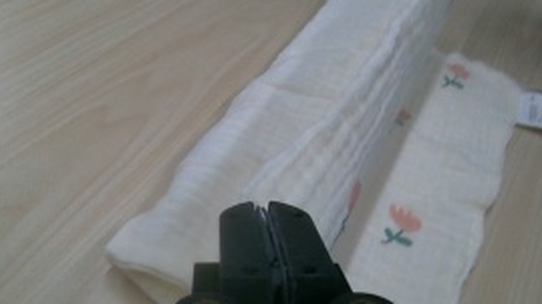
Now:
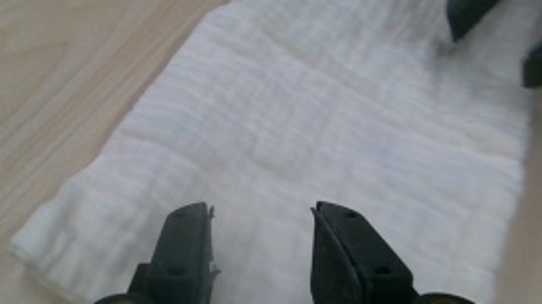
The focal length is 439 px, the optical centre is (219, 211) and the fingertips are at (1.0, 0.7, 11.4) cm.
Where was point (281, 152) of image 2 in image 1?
[302, 171]
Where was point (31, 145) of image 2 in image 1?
[124, 181]
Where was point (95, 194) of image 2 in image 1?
[170, 210]
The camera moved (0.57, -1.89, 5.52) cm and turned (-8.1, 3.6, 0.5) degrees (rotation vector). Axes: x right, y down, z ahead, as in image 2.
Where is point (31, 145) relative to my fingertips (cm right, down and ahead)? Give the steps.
Same point in image 1: (124, 181)
Lens distortion: small
Without the rotation = (124, 181) rotated by (8.1, -3.6, -0.5) degrees = (92, 118)
Shift in x = 92 - 31 = 61 px
Pixels from centre = 92 - 219 = -127 px
Depth = (focal length × move right - pixels from centre × move ahead) / shift = (439 × 0.57 - (-127) × 5.52) / 61 = (250.23 - (-701.04)) / 61 = 951.27 / 61 = 15.6 cm
Right of the camera = (x - centre x) × depth / focal length = (31 - 219) × 15.6 / 439 = -6.7 cm
Down from the camera = (y - centre y) × depth / focal length = (145 - 211) × 15.6 / 439 = -2.3 cm
Offset = (right, down, depth) - fingertips = (-6.7, -2.3, 15.6) - (1.0, 0.7, 11.4) = (-7.7, -3.0, 4.2) cm
Between the fingers? no
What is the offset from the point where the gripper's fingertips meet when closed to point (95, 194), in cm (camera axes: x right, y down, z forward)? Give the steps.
Same point in image 1: (170, 210)
Lens distortion: small
Without the rotation = (170, 210) rotated by (8.1, -3.6, -0.5) degrees = (141, 148)
Shift in x = 141 - 95 = 46 px
Pixels from centre = 141 - 219 = -78 px
Depth = (focal length × move right - pixels from centre × move ahead) / shift = (439 × 0.57 - (-78) × 5.52) / 46 = (250.23 - (-430.56)) / 46 = 680.79 / 46 = 14.8 cm
Right of the camera = (x - centre x) × depth / focal length = (95 - 219) × 14.8 / 439 = -4.2 cm
Down from the camera = (y - centre y) × depth / focal length = (194 - 211) × 14.8 / 439 = -0.6 cm
Offset = (right, down, depth) - fingertips = (-4.2, -0.6, 14.8) - (1.0, 0.7, 11.4) = (-5.2, -1.3, 3.4) cm
Between the fingers? no
